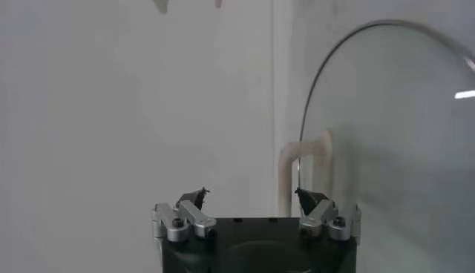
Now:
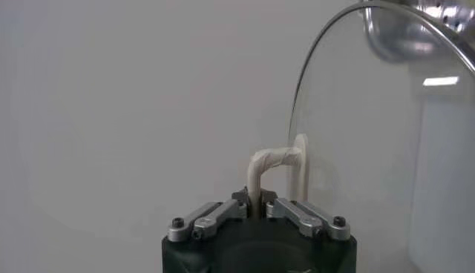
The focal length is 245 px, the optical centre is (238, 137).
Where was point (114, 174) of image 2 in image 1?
out of view
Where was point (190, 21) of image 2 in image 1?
out of view
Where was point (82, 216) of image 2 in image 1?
out of view
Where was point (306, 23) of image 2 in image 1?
out of view
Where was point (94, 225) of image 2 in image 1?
out of view
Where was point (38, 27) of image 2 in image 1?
out of view
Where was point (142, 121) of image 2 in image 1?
out of view
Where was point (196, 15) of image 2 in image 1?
out of view
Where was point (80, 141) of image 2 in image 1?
out of view
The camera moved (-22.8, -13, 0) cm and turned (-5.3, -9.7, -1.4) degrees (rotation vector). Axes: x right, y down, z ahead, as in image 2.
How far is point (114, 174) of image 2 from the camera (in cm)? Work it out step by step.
Match in image 1: out of view, so can't triangulate
Depth ≈ 56.9 cm
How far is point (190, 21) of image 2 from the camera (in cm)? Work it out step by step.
Match in image 1: out of view, so can't triangulate
Depth ≈ 53.2 cm
